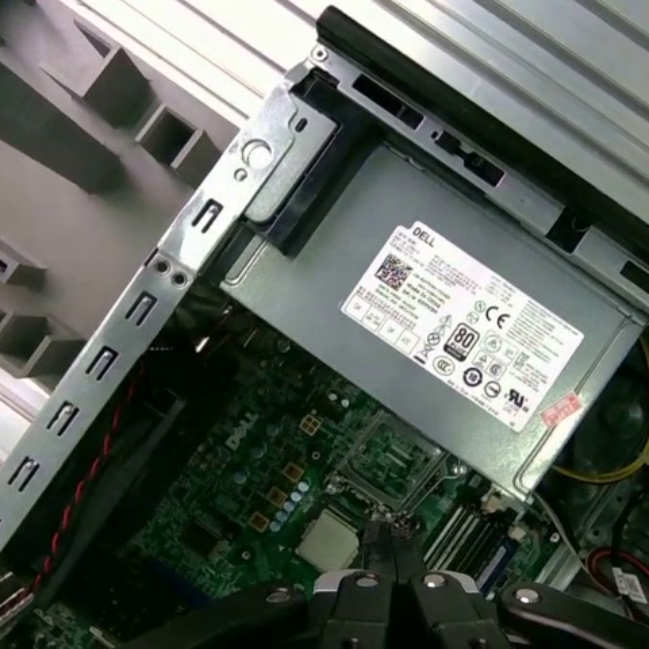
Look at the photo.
<question>Can you estimate how wide the grey power supply actually is?
(a) 7.9 cm
(b) 15.6 cm
(c) 30.5 cm</question>
<answer>a</answer>
<question>the depth at the grey power supply?
(a) 144.9 cm
(b) 19.1 cm
(c) 73.8 cm
(d) 37.6 cm</question>
<answer>b</answer>
<question>Tell me how wide the cpu is.
(a) 3.4 cm
(b) 5.0 cm</question>
<answer>a</answer>
<question>What's the physical length of the grey power supply?
(a) 11.5 cm
(b) 16.2 cm
(c) 8.1 cm
(d) 5.8 cm</question>
<answer>a</answer>
